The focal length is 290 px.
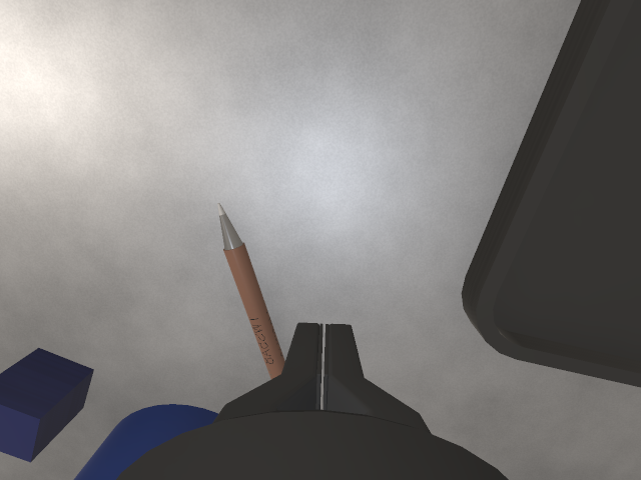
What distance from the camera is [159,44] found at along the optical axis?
0.104 metres

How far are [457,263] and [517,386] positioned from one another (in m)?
0.073

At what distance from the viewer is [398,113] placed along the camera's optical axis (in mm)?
107

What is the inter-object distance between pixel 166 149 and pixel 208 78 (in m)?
0.032

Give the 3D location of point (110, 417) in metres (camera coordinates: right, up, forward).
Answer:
(-0.115, -0.097, 0.160)

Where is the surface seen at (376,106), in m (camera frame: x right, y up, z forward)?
(0.020, 0.049, 0.107)

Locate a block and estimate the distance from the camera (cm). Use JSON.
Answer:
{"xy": [39, 401], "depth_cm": 12.8}

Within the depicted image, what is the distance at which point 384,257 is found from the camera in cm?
12.4

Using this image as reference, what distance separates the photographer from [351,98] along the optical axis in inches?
4.18

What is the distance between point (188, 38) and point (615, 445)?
26.8 centimetres

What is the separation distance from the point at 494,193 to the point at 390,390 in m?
0.104

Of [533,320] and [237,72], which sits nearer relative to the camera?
[237,72]

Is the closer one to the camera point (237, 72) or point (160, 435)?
point (237, 72)

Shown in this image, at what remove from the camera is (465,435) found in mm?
152

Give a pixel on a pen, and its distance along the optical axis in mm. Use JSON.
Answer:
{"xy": [251, 296], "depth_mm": 123}

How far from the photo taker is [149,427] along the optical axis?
14.2cm

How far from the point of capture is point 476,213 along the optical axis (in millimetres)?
116

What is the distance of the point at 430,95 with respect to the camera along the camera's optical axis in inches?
4.12
